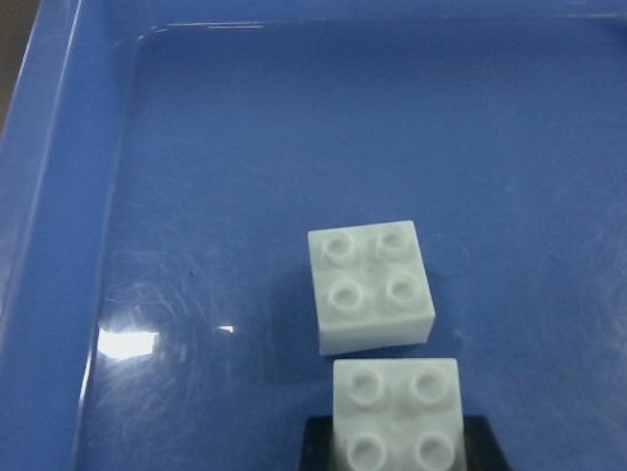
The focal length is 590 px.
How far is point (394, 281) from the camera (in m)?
0.165
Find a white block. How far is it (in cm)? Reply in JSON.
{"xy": [371, 286], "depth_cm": 16.5}
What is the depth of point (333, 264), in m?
0.168
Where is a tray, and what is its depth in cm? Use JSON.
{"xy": [532, 98], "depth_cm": 23.1}
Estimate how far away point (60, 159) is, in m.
0.180
